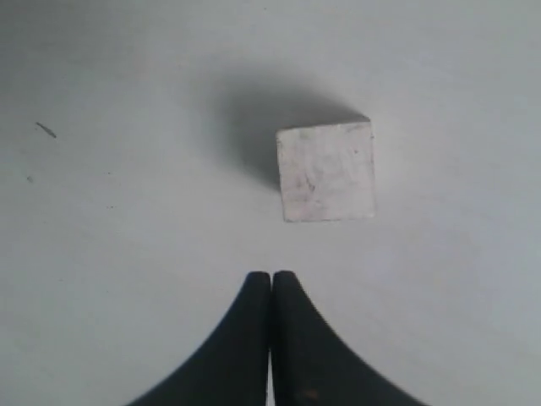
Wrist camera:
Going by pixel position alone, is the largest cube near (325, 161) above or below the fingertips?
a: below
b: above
b
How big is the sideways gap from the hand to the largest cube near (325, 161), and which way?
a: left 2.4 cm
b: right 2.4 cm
b
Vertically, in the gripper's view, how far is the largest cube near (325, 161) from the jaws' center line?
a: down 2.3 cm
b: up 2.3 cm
b
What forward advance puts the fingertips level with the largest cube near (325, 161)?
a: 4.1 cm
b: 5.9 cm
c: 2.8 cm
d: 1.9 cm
b
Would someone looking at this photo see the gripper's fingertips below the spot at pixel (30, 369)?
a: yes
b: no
b
